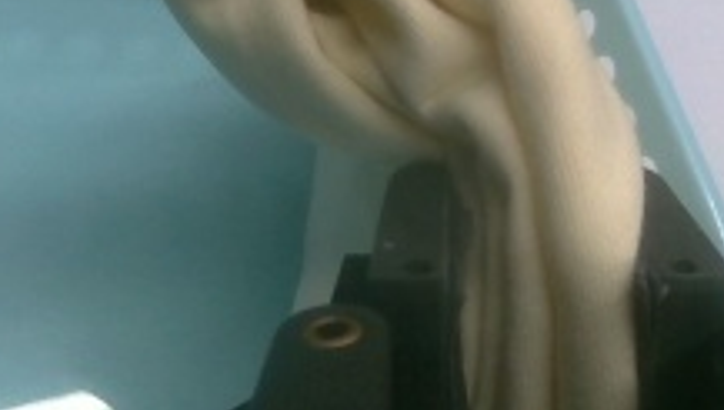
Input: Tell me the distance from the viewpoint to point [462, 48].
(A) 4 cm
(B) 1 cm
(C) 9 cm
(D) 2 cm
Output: C
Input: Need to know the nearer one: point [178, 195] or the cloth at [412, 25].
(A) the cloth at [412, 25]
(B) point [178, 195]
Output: A
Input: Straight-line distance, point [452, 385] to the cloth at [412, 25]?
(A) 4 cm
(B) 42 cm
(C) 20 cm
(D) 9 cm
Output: A
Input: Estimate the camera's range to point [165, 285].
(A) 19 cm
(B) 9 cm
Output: A
